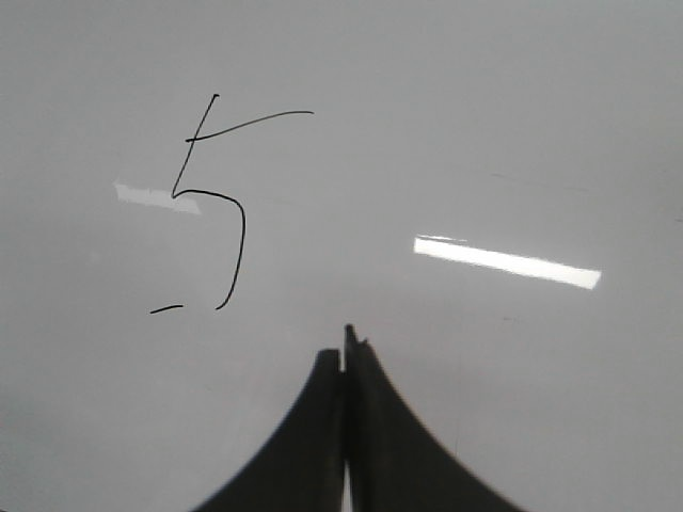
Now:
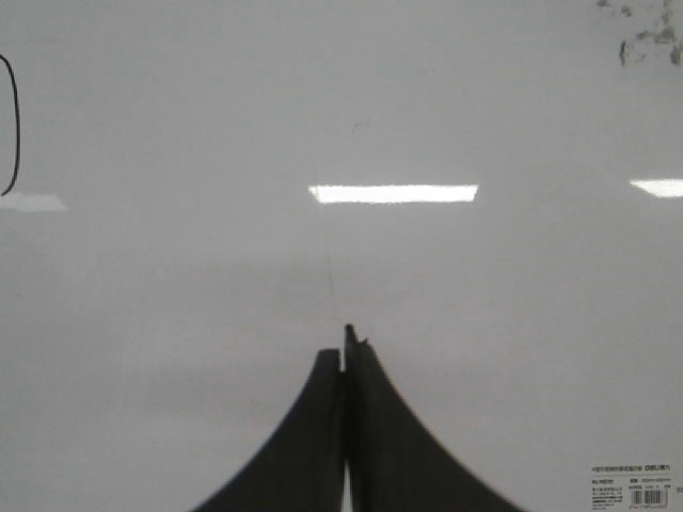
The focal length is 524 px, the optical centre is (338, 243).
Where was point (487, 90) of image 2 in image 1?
[631, 318]
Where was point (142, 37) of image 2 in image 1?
[346, 214]
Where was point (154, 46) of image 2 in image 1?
[353, 222]
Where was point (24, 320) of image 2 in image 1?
[210, 409]
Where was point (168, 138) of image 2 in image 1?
[348, 295]
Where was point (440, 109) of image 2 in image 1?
[584, 324]
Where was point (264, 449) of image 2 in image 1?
on the gripper
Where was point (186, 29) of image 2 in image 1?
[381, 214]
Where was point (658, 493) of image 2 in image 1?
out of view
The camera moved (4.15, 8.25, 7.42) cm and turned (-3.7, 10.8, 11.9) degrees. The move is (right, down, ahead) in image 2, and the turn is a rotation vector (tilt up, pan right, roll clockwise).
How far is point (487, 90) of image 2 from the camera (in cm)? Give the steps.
Same point in image 1: (631, 318)
Lens distortion: small
Without the rotation = (631, 318) rotated by (3.7, -10.8, -11.9) degrees = (517, 232)
Disparity in y = 232 - 90 = 142 px
Pixels from centre = 232 - 243 = -11 px
Depth = (focal length × move down - pixels from centre × move ahead) / disparity = (524 × 8.25 - (-11) × 7.42) / 142 = (4323 - (-81.62)) / 142 = 4404.62 / 142 = 31.0 cm
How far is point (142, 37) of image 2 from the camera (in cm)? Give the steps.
Same point in image 1: (346, 214)
Lens distortion: small
Without the rotation = (346, 214) rotated by (3.7, -10.8, -11.9) degrees = (237, 189)
Disparity in y = 189 - 37 = 152 px
Pixels from centre = 189 - 243 = -54 px
Depth = (focal length × move down - pixels from centre × move ahead) / disparity = (524 × 8.25 - (-54) × 7.42) / 152 = (4323 - (-400.68)) / 152 = 4723.68 / 152 = 31.1 cm
